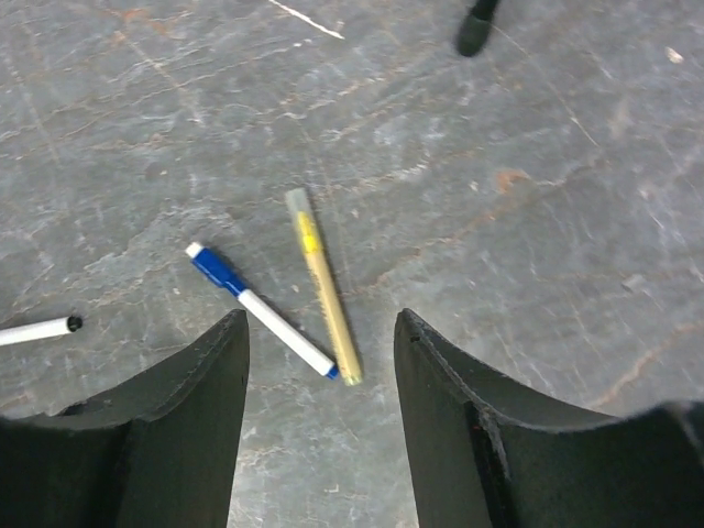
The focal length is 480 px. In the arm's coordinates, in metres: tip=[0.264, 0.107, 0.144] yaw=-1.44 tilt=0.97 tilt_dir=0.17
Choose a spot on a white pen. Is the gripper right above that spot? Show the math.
White pen: at (65, 325)
Spot straight below the gripper: (337, 312)
Error right in the picture ≈ -0.165 m
Error up in the picture ≈ -0.007 m
Picture right, in the arm's axes = (cos(yaw), sin(yaw)) = (cos(-1.44), sin(-1.44)) = (0.130, -0.991)
Picture up, in the arm's axes = (-sin(yaw), cos(yaw)) = (0.991, 0.130)
Move = error right * picture right + error up * picture up = -0.165 * (0.130, -0.991) + (-0.007) * (0.991, 0.130) = (-0.028, 0.163) m
Goal = tip + move = (0.264, 0.107) + (-0.028, 0.163) = (0.236, 0.270) m
Distance to move = sqrt((-0.028)^2 + 0.163^2) = 0.165 m
Lined up (within 0.02 m)? 0.165 >= 0.02, so no
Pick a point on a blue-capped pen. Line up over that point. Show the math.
Blue-capped pen: at (207, 261)
Spot straight below the gripper: (337, 312)
Error right in the picture ≈ -0.076 m
Error up in the picture ≈ 0.030 m
Picture right, in the arm's axes = (cos(yaw), sin(yaw)) = (cos(-1.44), sin(-1.44)) = (0.130, -0.991)
Picture up, in the arm's axes = (-sin(yaw), cos(yaw)) = (0.991, 0.130)
Move = error right * picture right + error up * picture up = -0.076 * (0.130, -0.991) + 0.030 * (0.991, 0.130) = (0.020, 0.079) m
Goal = tip + move = (0.264, 0.107) + (0.020, 0.079) = (0.284, 0.186) m
Distance to move = sqrt(0.020^2 + 0.079^2) = 0.081 m
Already lined up (within 0.02 m)? 0.081 >= 0.02, so no
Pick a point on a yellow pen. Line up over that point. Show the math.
Yellow pen: at (298, 202)
Spot straight below the gripper: (337, 312)
Error right in the picture ≈ -0.023 m
Error up in the picture ≈ 0.065 m
Picture right, in the arm's axes = (cos(yaw), sin(yaw)) = (cos(-1.44), sin(-1.44)) = (0.130, -0.991)
Picture up, in the arm's axes = (-sin(yaw), cos(yaw)) = (0.991, 0.130)
Move = error right * picture right + error up * picture up = -0.023 * (0.130, -0.991) + 0.065 * (0.991, 0.130) = (0.061, 0.031) m
Goal = tip + move = (0.264, 0.107) + (0.061, 0.031) = (0.325, 0.138) m
Distance to move = sqrt(0.061^2 + 0.031^2) = 0.068 m
Already lined up (within 0.02 m)? 0.068 >= 0.02, so no
